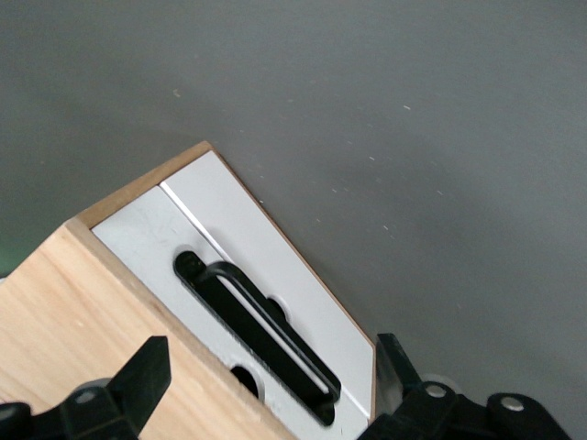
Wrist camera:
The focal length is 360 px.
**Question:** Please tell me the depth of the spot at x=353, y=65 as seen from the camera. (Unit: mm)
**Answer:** 330 mm

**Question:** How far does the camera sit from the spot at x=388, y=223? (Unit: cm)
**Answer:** 39.3 cm

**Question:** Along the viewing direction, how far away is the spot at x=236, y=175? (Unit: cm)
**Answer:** 40.5 cm

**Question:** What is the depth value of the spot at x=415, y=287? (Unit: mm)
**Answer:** 422 mm

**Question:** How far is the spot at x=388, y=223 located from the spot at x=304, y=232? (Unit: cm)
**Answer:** 9.7 cm

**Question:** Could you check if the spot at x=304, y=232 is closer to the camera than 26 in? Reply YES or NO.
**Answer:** YES

